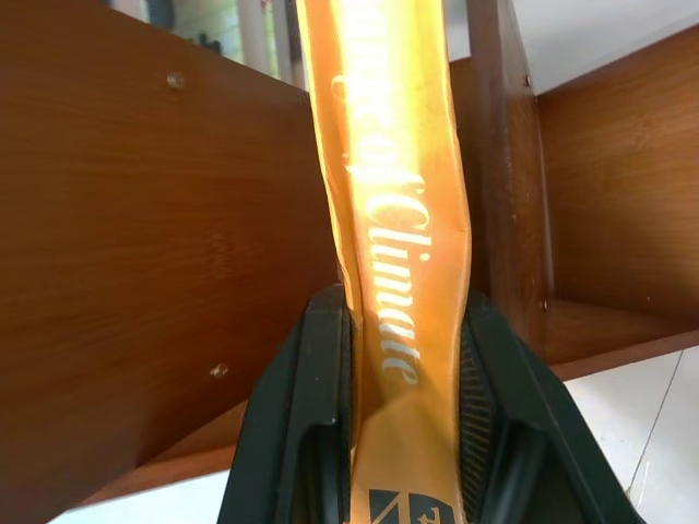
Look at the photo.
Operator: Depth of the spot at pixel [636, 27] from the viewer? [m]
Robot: 0.285 metres
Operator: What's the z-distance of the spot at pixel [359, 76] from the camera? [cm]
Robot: 7.9 centimetres
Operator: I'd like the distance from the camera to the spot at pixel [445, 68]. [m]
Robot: 0.077 metres
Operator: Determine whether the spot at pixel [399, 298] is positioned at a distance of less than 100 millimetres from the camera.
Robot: yes
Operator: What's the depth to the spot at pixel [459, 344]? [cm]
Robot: 7.5 centimetres
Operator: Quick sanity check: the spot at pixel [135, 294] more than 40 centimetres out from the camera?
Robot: no
